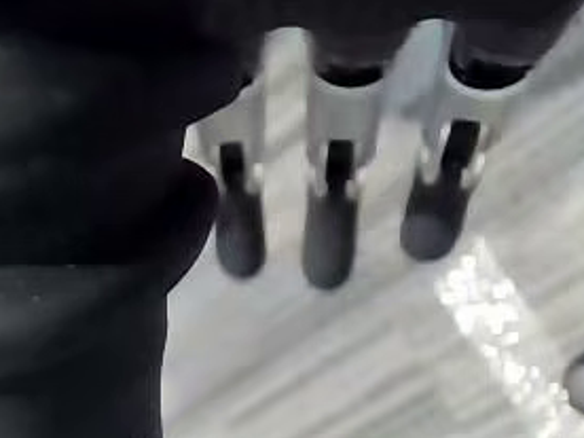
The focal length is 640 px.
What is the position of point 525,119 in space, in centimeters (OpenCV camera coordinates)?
(19.9, -8.3, 56.2)

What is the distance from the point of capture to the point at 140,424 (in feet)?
0.230

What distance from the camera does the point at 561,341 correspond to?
524 mm

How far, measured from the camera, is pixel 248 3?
0.063 metres

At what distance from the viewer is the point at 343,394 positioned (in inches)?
24.73

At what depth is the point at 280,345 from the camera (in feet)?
2.188

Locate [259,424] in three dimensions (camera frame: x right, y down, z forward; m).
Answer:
(-0.034, 0.217, 0.658)

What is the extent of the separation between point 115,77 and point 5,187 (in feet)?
0.037

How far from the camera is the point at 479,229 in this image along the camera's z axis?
57.5 centimetres

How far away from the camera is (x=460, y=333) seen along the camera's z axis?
592 millimetres

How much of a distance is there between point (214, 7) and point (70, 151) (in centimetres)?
1.8

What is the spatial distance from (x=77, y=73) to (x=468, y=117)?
12.0cm

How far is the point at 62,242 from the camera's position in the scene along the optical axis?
0.172 ft

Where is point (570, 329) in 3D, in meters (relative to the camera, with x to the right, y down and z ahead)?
(0.227, 0.090, 0.520)

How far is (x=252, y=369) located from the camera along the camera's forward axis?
67.5cm

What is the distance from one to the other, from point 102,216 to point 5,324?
0.012 m
